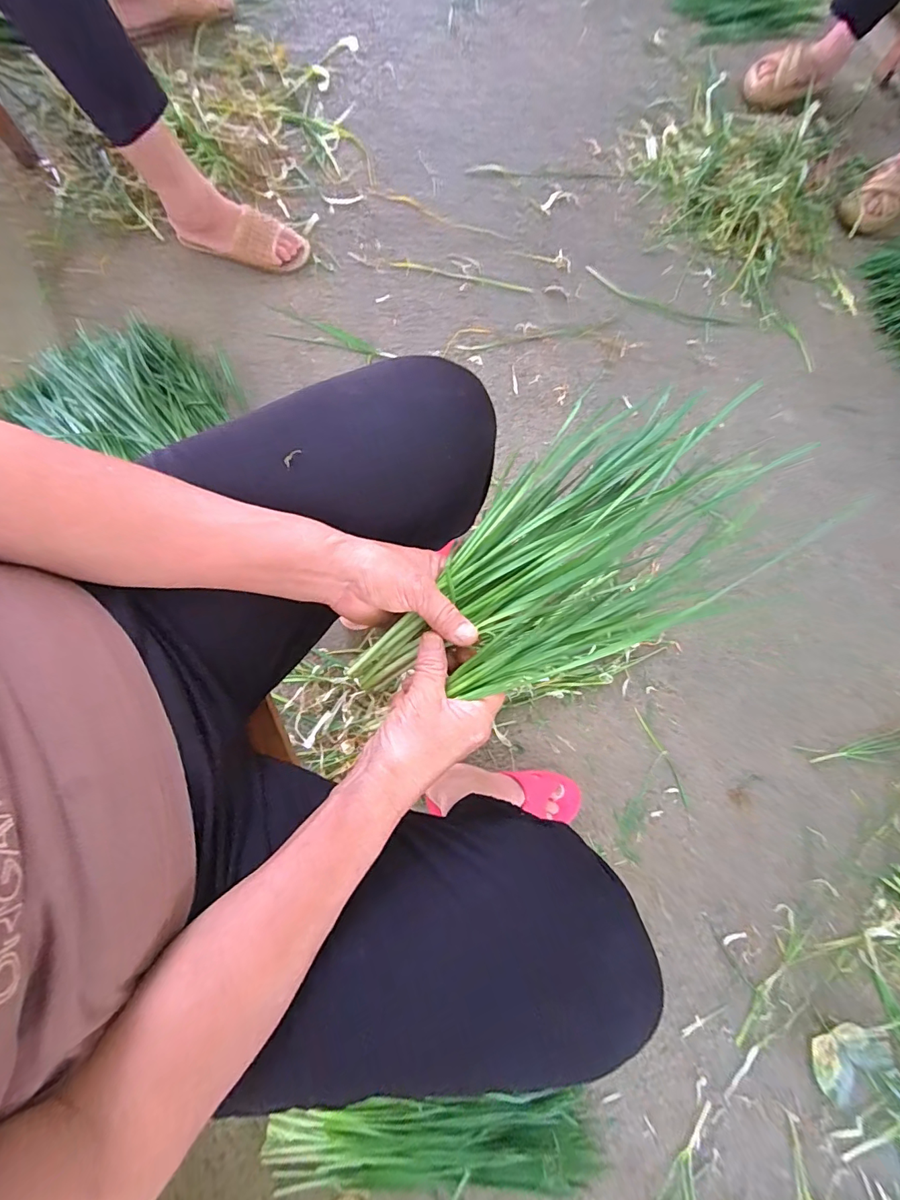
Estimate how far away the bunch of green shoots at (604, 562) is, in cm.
35.2
